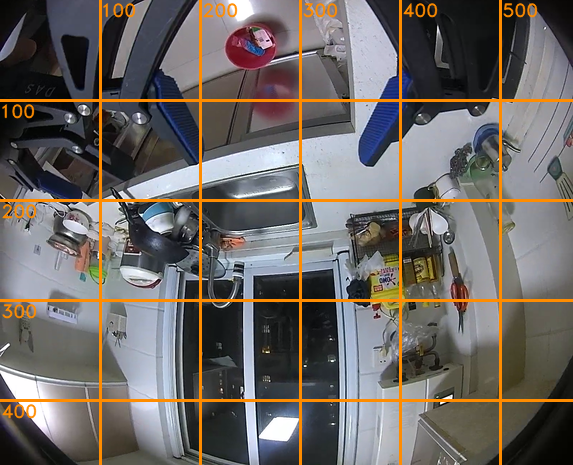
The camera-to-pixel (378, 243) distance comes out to 845 millimeters.
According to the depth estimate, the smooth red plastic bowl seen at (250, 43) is 717 millimeters from the camera.
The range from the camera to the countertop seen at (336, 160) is 567 millimeters.
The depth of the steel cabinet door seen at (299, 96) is 629 millimeters.
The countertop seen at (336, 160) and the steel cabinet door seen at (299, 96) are 272 millimeters apart.
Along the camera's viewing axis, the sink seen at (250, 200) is 1001 millimeters out.
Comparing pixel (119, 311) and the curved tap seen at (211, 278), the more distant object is pixel (119, 311).
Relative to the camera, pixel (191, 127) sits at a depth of 93 millimeters.
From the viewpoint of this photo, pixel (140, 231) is 677 millimeters away.
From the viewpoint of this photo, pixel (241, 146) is 547 millimeters away.
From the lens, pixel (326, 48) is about 718 millimeters away.
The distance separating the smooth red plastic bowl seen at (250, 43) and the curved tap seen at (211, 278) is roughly 1057 millimeters.
